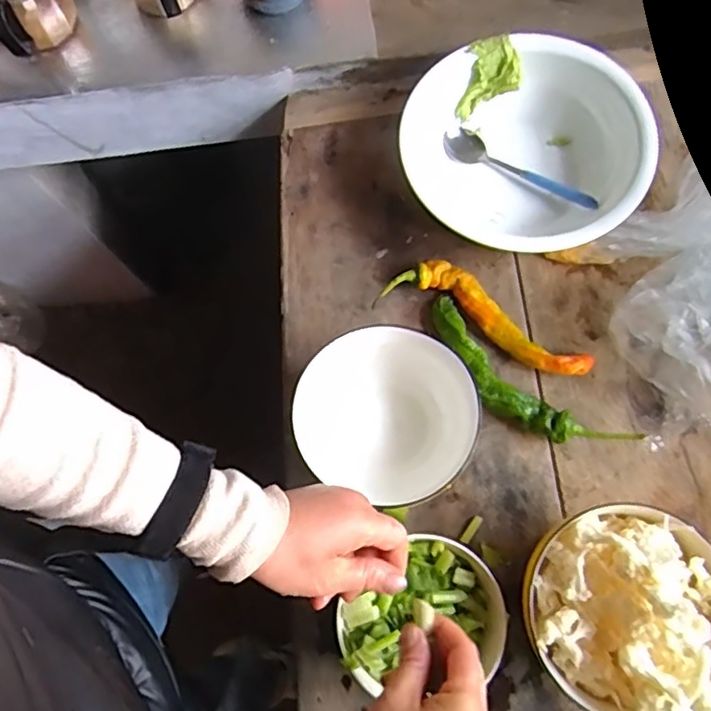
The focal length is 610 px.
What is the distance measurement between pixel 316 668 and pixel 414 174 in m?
0.46

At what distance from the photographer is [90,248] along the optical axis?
1104 millimetres

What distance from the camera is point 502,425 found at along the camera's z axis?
57.4 centimetres

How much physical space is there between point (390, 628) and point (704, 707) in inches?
8.71

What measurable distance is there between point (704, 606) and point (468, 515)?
7.56 inches

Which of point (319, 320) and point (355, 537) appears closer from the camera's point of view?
point (355, 537)

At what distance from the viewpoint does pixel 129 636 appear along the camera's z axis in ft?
1.26

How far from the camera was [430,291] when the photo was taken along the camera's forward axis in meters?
0.61

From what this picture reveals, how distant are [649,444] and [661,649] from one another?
19.6cm

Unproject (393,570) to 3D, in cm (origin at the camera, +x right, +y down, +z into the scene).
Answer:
(2.6, 14.7, 41.8)

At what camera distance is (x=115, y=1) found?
2.290ft

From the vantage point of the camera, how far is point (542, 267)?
0.61 metres

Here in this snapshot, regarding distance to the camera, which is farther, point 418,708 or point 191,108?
point 191,108

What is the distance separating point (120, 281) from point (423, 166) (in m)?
0.83

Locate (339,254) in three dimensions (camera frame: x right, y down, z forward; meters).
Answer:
(-0.017, -0.104, 0.629)

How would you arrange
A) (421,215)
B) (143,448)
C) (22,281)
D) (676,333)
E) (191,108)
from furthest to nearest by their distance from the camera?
(22,281) → (191,108) → (421,215) → (676,333) → (143,448)

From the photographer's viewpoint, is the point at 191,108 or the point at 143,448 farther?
the point at 191,108

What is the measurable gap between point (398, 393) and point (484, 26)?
41.5 centimetres

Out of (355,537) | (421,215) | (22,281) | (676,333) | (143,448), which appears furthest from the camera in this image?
(22,281)

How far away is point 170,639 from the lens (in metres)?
1.20

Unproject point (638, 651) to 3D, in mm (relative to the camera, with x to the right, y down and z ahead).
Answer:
(193, 202, 416)

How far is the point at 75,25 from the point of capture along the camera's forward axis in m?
0.68

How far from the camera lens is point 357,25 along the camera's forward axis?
65.8 cm
